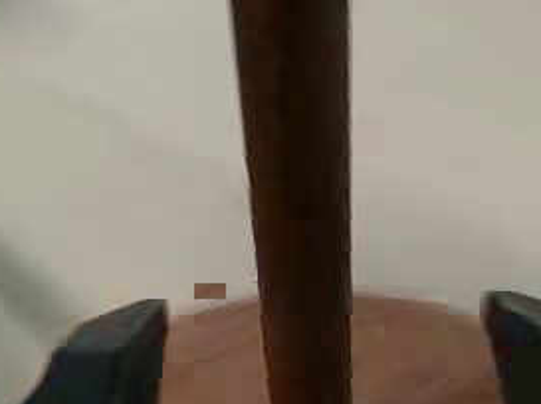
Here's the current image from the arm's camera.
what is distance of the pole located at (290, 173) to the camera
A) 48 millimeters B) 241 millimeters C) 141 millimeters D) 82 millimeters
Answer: D)
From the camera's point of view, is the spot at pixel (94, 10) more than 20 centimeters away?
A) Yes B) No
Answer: A)
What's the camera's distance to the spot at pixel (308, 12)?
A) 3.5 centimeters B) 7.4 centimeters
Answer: B)
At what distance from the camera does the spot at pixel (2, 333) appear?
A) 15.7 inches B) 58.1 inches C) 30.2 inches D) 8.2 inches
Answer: D)
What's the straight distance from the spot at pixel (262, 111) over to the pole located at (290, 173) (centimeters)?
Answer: 0.7 centimeters.
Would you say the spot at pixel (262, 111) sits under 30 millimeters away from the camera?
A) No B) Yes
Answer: A)
